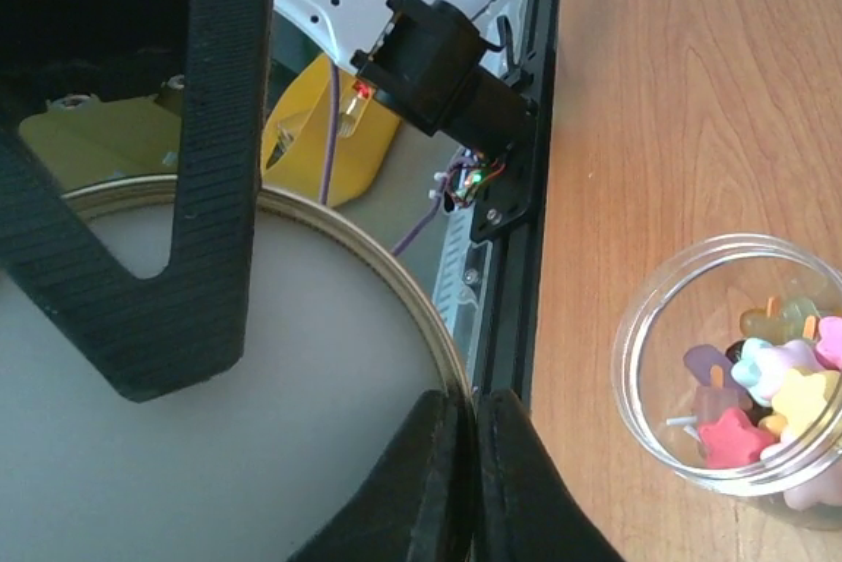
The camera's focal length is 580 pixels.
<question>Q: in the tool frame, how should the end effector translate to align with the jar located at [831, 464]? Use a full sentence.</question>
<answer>The planar move that aligns the end effector with the jar located at [831, 464] is 3.8 inches right and 2.1 inches down.</answer>
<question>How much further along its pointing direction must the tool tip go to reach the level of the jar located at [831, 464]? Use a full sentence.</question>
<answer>Looking down the gripper's axis, the fingertips are behind the jar located at [831, 464] by 1.6 inches.</answer>
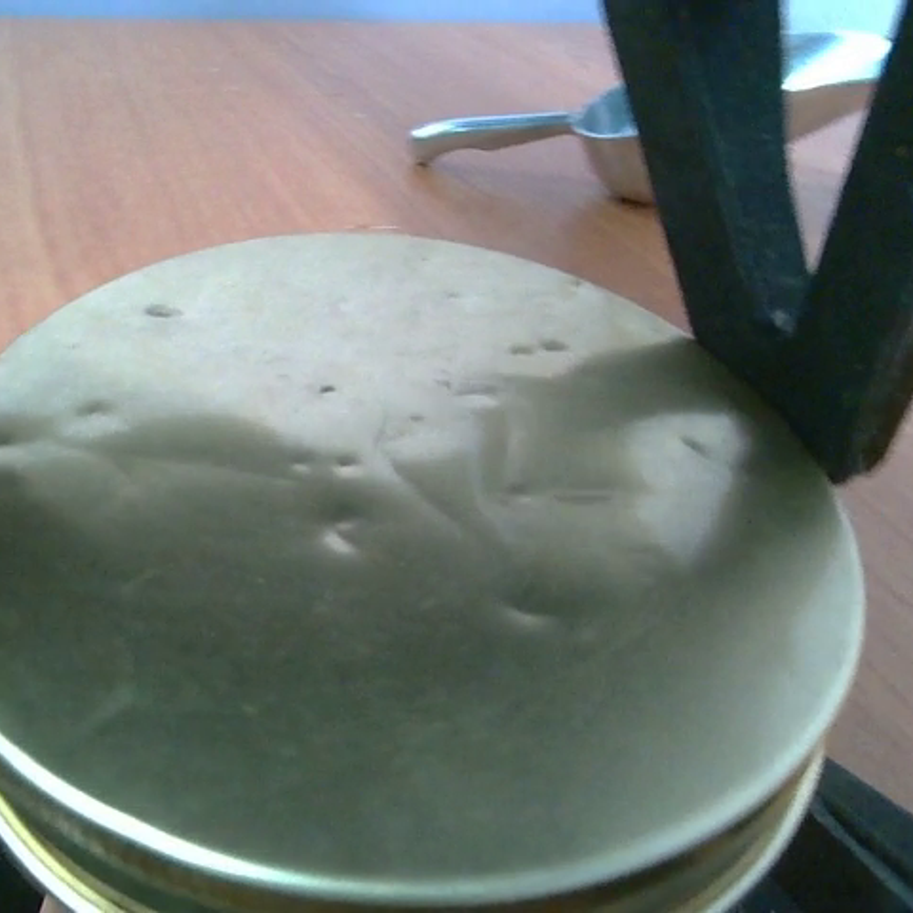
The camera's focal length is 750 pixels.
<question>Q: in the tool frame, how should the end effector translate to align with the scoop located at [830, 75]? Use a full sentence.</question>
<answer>The planar move that aligns the end effector with the scoop located at [830, 75] is 5.9 inches right and 3.1 inches up.</answer>
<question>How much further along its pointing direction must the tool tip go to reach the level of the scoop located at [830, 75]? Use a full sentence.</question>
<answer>Looking down the gripper's axis, the fingertips are behind the scoop located at [830, 75] by 8.2 inches.</answer>
